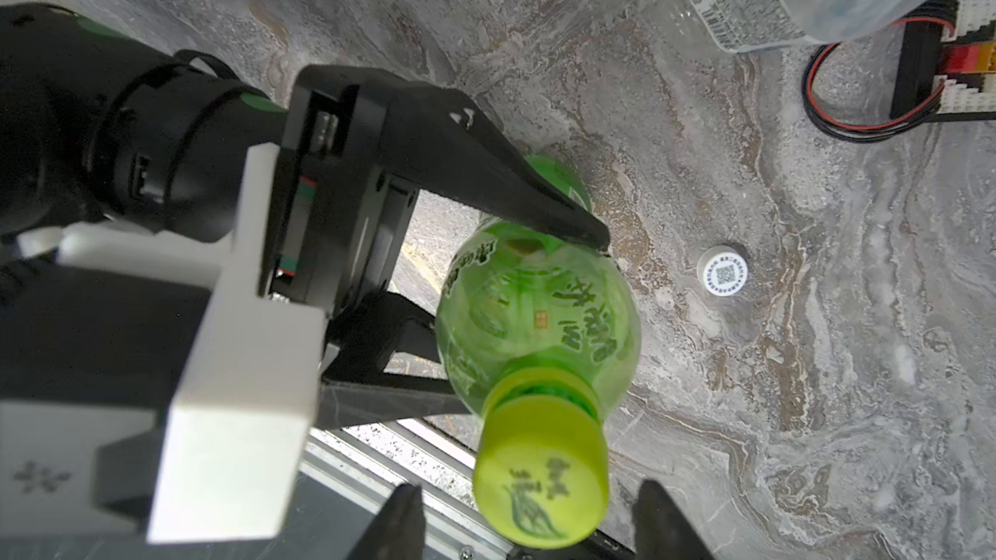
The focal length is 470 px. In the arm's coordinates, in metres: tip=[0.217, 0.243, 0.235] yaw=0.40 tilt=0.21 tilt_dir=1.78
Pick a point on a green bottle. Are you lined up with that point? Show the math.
Green bottle: pixel (535, 316)
Going straight down, the gripper lands at: (534, 502)
Error right in the picture ≈ 0.002 m
Error up in the picture ≈ 0.023 m
Picture right, in the arm's axes = (cos(yaw), sin(yaw)) = (cos(0.40), sin(0.40)) = (0.921, 0.389)
Picture up, in the arm's axes = (-sin(yaw), cos(yaw)) = (-0.389, 0.921)
Move = error right × picture right + error up × picture up = 0.002 × (0.921, 0.389) + 0.023 × (-0.389, 0.921) = (-0.007, 0.022) m
Goal = tip + move = (0.217, 0.243) + (-0.007, 0.022) = (0.210, 0.265) m
Length of the move = √((-0.007)² + 0.022²) = 0.023 m
Lined up (within 0.02 m)? 0.023 ≥ 0.02, so no
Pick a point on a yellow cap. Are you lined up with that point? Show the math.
Yellow cap: pixel (540, 474)
Going straight down, the gripper lands at: (534, 502)
Error right in the picture ≈ 0.001 m
Error up in the picture ≈ 0.006 m
Picture right, in the arm's axes = (cos(yaw), sin(yaw)) = (cos(0.40), sin(0.40)) = (0.921, 0.389)
Picture up, in the arm's axes = (-sin(yaw), cos(yaw)) = (-0.389, 0.921)
Move = error right × picture right + error up × picture up = 0.001 × (0.921, 0.389) + 0.006 × (-0.389, 0.921) = (-0.001, 0.006) m
Goal = tip + move = (0.217, 0.243) + (-0.001, 0.006) = (0.216, 0.249) m
Length of the move = √((-0.001)² + 0.006²) = 0.006 m
Lined up (within 0.02 m)? 0.006 < 0.02, so yes
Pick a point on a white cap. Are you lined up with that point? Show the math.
White cap: pixel (722, 270)
Going straight down, the gripper lands at: (534, 502)
Error right in the picture ≈ 0.134 m
Error up in the picture ≈ -0.021 m, ignoring height (the point only appears above the landing spot because of the viewpoint)
Picture right, in the arm's axes = (cos(yaw), sin(yaw)) = (cos(0.40), sin(0.40)) = (0.921, 0.389)
Picture up, in the arm's axes = (-sin(yaw), cos(yaw)) = (-0.389, 0.921)
Move = error right × picture right + error up × picture up = 0.134 × (0.921, 0.389) + (-0.021) × (-0.389, 0.921) = (0.132, 0.033) m
Goal = tip + move = (0.217, 0.243) + (0.132, 0.033) = (0.349, 0.276) m
Length of the move = √(0.132² + 0.033²) = 0.136 m
Lined up (within 0.02 m)? 0.136 ≥ 0.02, so no
